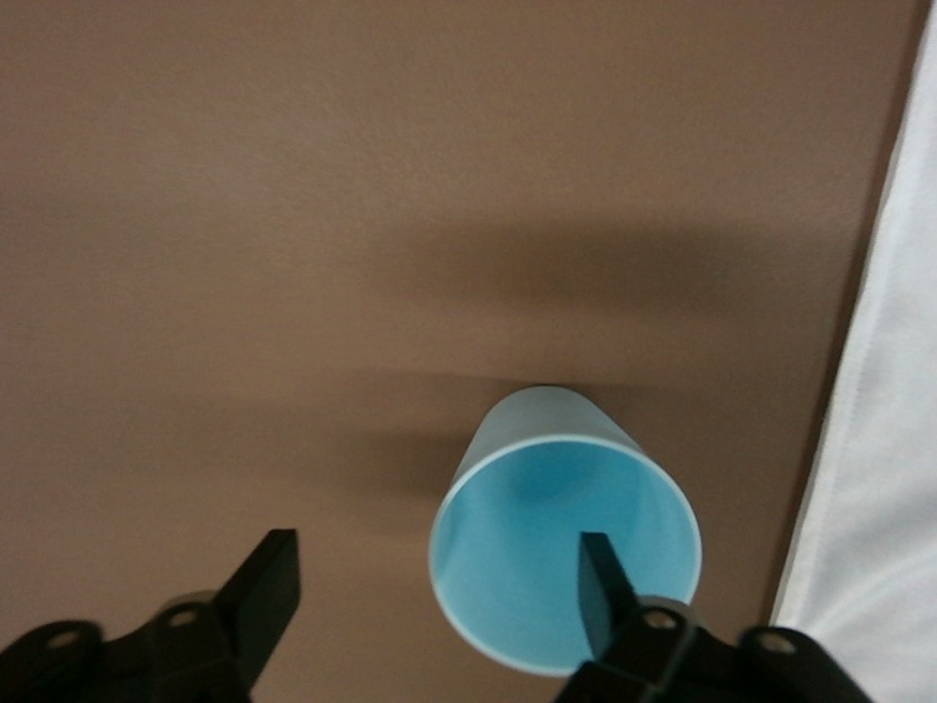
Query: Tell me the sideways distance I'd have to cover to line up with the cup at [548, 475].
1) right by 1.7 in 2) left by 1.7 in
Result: 1
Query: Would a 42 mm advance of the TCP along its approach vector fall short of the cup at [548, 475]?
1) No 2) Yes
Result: 2
